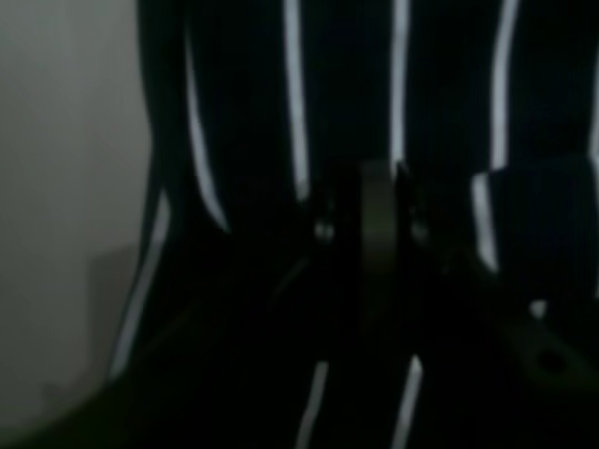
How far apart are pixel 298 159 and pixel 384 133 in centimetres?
2.6

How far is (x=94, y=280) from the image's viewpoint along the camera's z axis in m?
0.142

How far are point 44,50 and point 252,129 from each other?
2.45 inches

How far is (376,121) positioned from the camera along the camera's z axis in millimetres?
128

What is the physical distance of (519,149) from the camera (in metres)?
0.127

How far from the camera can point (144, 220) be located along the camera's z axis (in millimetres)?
139

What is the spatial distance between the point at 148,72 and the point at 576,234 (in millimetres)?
134

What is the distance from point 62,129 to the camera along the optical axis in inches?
5.46

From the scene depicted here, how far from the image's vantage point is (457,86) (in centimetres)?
12.6

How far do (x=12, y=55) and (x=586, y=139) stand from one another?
6.72 inches

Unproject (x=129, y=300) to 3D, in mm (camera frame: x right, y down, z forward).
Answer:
(-49, 22, 142)

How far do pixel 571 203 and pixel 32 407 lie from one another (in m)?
0.174

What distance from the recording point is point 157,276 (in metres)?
0.140

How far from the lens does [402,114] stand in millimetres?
127

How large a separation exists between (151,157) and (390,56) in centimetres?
7.5

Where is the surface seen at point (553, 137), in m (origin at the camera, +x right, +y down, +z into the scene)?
(0.078, -0.027, 0.128)

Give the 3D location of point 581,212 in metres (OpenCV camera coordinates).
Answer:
(0.086, -0.004, 0.126)

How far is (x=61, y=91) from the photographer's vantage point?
5.43 inches
